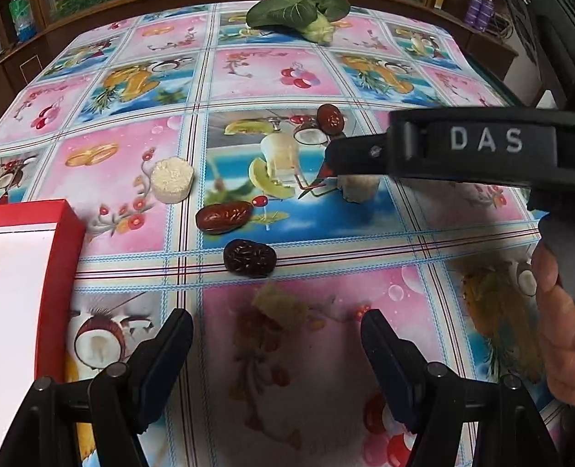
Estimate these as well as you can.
Prompt: Estimate, in the real 3D scene, the distance from pixel [50, 181] to pixel [456, 177].
Response: 10.4in.

Prompt: If I'm looking through this camera, how far away is pixel [50, 181]?
Response: 6.7in.

Prompt: Give me the depth of pixel [398, 320].
Response: 5.5in.

Prompt: is pixel [253, 321] further away than 2.6in from cam
(Y/N)
Response: Y.

Prompt: For pixel [134, 140] and pixel [468, 425], whose distance to the camera is larger?
Response: Pixel [134, 140].

Prompt: Estimate the camera's range to pixel [456, 177].
Response: 2.7in.

Prompt: Depth of pixel [148, 24] from the viewer?
Response: 13.5in.

Prompt: Estimate the distance that separates pixel [253, 321] and pixel [398, 320].
Response: 3.0in.

